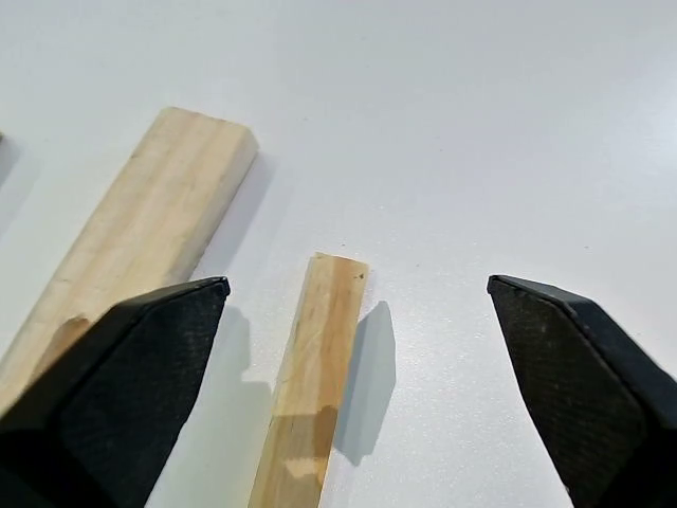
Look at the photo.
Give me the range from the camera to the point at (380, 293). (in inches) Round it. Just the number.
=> 6
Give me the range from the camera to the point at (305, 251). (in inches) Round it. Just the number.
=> 6
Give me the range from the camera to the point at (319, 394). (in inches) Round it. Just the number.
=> 4
